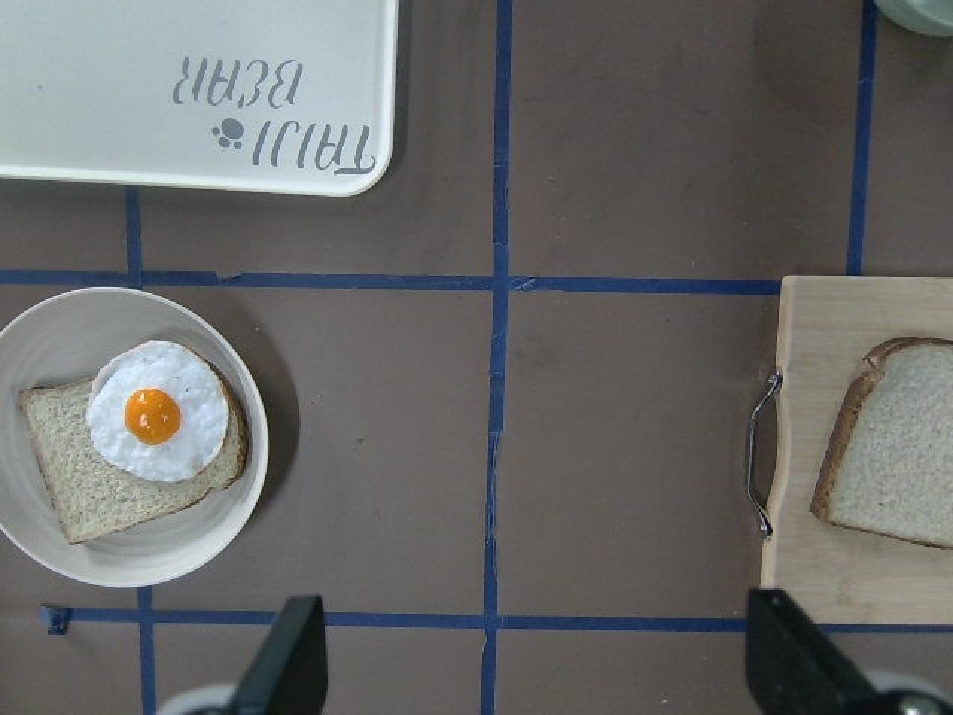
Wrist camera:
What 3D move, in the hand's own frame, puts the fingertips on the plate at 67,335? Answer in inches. In the end effector's own frame, reaching the plate at 67,335 takes a move of 11.1 inches to the left, 1.5 inches up and 11.8 inches forward.
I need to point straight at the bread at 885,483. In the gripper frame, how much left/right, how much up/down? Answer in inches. The gripper should go 10.1 inches to the right and 2.3 inches down.
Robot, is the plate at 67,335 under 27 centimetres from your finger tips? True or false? False.
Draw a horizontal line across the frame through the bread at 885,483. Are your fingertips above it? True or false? False.
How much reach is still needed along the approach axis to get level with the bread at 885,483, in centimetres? 29.4 centimetres from the fingertips.
